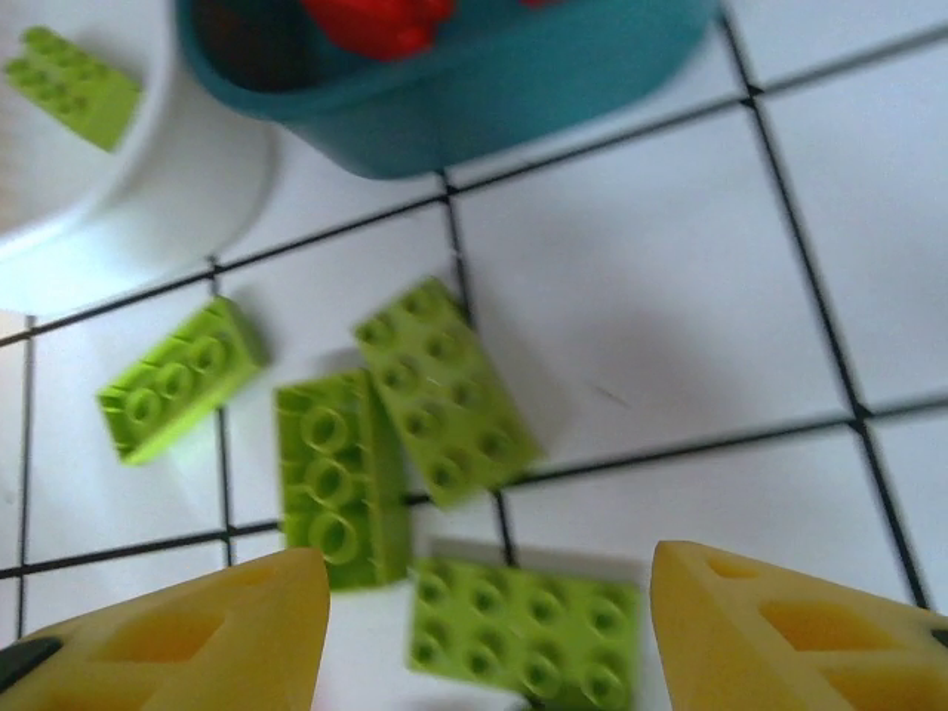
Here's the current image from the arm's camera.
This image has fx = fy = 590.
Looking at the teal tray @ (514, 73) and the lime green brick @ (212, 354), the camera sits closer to the teal tray.
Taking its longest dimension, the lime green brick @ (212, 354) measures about 2.6 inches.
